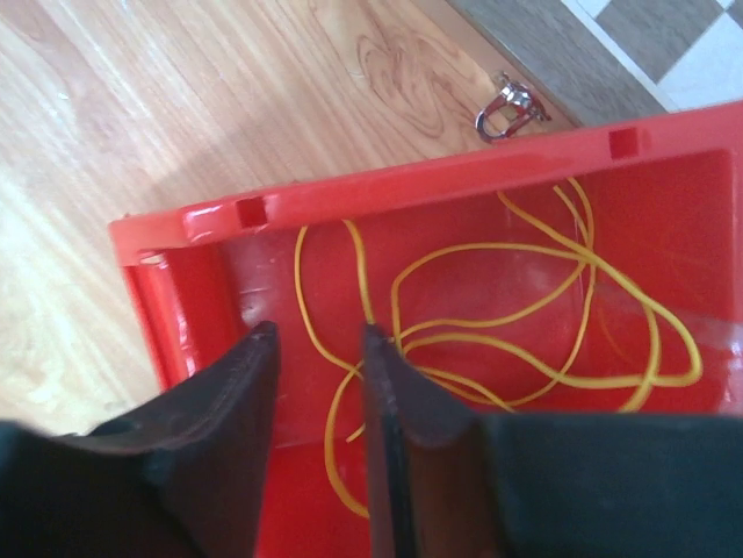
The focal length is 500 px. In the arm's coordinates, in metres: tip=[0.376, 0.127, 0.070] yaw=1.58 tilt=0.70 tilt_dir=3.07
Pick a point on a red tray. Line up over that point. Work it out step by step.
Red tray: pixel (670, 171)
Where the gripper would land: (312, 298)
Gap right in the picture ≈ 0.096 m
Gap up in the picture ≈ 0.048 m
Picture right, in the arm's axes = (cos(yaw), sin(yaw)) = (cos(1.58), sin(1.58)) = (-0.009, 1.000)
Picture up, in the arm's axes = (-sin(yaw), cos(yaw)) = (-1.000, -0.009)
Move = gap right * picture right + gap up * picture up = 0.096 * (-0.009, 1.000) + 0.048 * (-1.000, -0.009) = (-0.049, 0.096) m
Goal = tip + move = (0.376, 0.127) + (-0.049, 0.096) = (0.327, 0.223) m
Distance to move = sqrt((-0.049)^2 + 0.096^2) = 0.108 m
Lined up before moving (within 0.02 m)? 0.108 >= 0.02, so no
